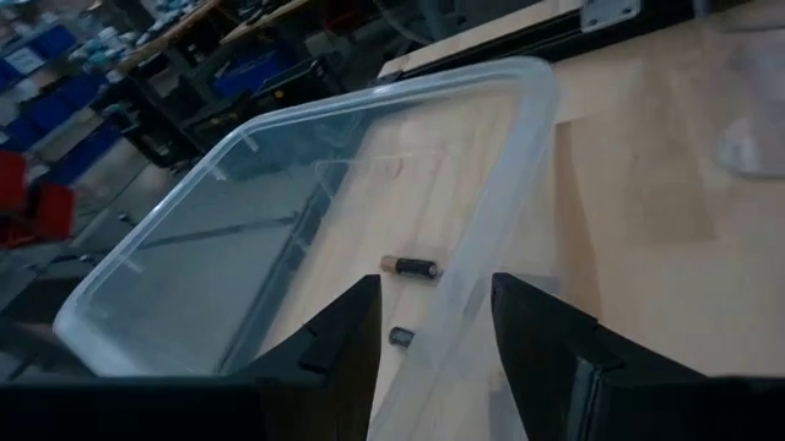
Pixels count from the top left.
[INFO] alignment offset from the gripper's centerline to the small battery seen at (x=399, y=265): left by 0.8 centimetres; down by 9.2 centimetres
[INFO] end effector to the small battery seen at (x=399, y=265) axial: 20.7 centimetres
